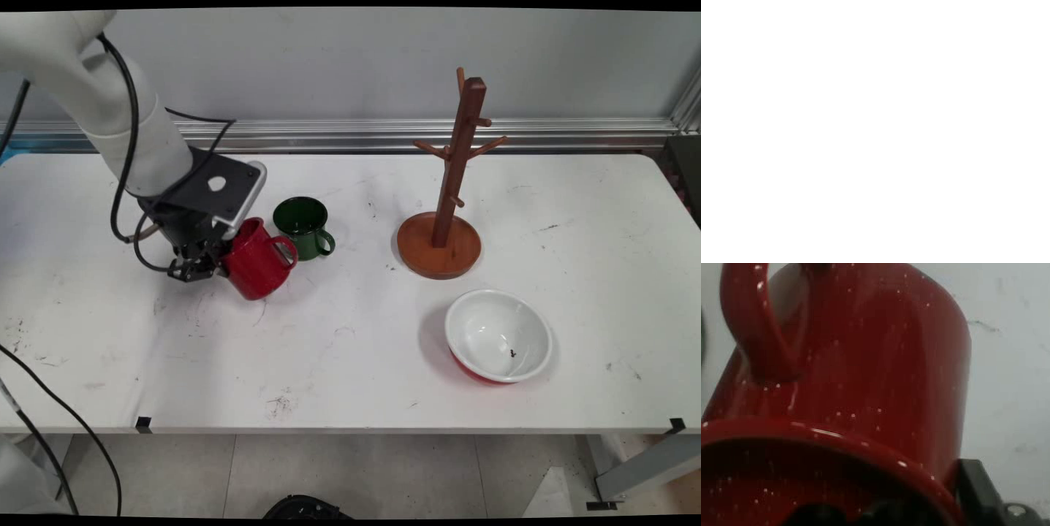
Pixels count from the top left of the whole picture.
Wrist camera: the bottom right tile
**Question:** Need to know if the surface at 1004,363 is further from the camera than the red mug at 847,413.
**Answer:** yes

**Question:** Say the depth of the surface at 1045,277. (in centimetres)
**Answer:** 29.4 centimetres

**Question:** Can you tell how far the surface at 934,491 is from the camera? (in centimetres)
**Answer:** 14.3 centimetres

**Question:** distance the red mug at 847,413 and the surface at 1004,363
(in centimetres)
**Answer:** 18.4 centimetres

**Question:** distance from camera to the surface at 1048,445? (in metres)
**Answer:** 0.315 metres

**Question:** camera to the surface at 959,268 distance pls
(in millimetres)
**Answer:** 298 millimetres

